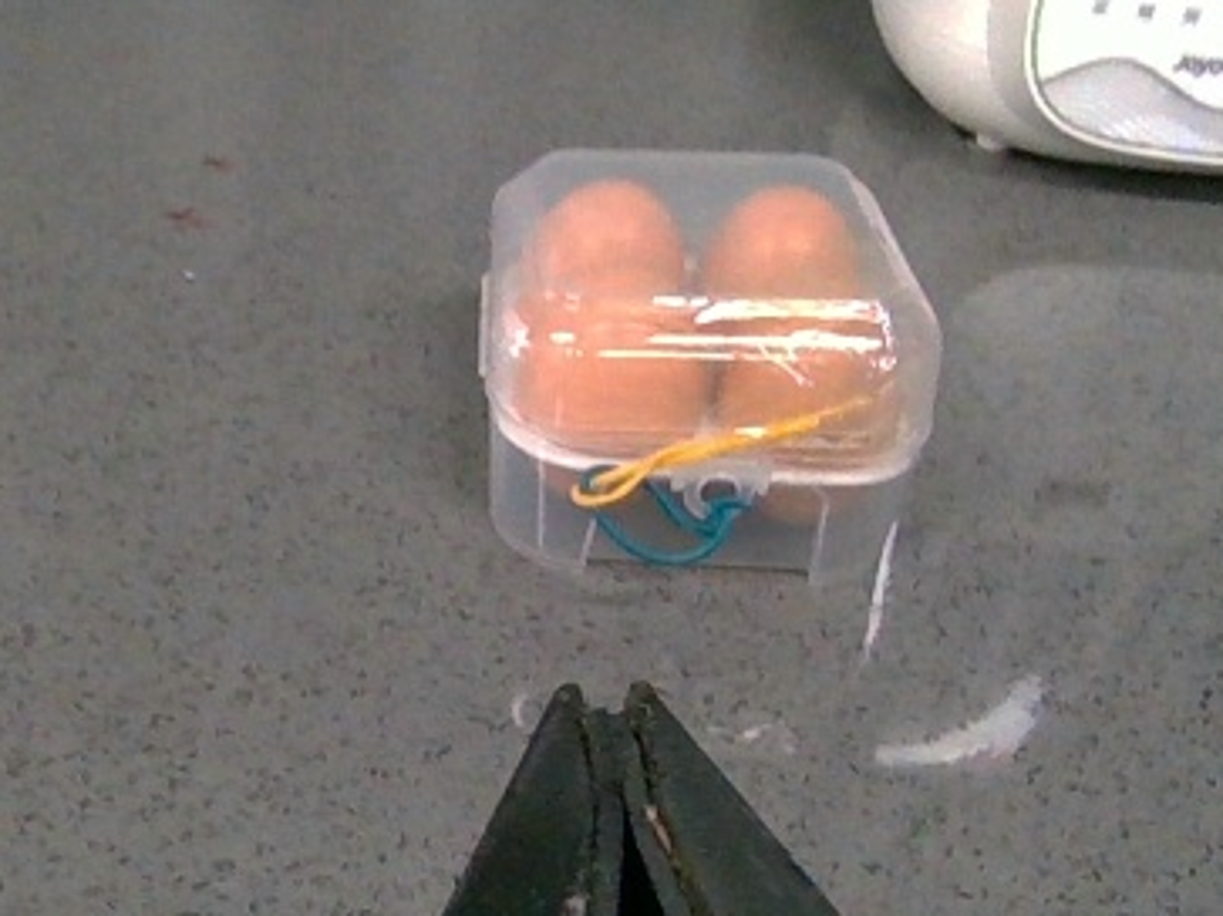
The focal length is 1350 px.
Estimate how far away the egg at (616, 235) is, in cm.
33.8
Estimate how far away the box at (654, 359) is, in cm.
30.2
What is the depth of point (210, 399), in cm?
36.4
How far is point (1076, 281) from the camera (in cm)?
45.2
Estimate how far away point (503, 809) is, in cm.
8.3
